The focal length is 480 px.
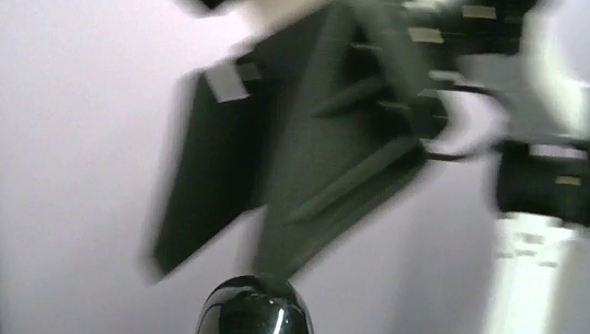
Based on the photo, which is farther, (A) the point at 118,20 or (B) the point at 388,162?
(A) the point at 118,20

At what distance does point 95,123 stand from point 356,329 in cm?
51.7

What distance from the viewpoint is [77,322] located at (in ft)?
2.621

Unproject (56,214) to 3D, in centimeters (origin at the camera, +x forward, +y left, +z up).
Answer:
(76.9, 40.0, -8.0)

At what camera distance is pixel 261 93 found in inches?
8.25

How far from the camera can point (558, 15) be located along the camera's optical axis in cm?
63.0

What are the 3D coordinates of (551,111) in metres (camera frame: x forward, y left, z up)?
(0.382, -0.196, 0.044)

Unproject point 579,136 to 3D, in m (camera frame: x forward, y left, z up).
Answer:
(0.416, -0.236, 0.026)

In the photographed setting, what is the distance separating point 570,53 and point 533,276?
0.357 meters

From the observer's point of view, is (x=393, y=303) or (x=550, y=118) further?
(x=393, y=303)

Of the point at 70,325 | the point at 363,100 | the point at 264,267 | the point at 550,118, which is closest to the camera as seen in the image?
the point at 264,267

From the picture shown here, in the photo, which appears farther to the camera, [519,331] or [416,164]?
[519,331]

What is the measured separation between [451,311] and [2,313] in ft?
2.471

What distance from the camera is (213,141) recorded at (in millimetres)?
195

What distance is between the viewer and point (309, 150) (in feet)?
0.484

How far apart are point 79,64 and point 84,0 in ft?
0.325

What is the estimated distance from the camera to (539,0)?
261mm

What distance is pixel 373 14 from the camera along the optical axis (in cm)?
15.1

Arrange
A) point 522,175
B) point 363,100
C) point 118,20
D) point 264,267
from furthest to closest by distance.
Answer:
point 118,20 > point 522,175 > point 363,100 > point 264,267

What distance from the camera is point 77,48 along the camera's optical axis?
71.4cm

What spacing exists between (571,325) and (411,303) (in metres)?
0.218

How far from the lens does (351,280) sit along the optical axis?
0.737 metres

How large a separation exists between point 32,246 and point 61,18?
1.278 ft
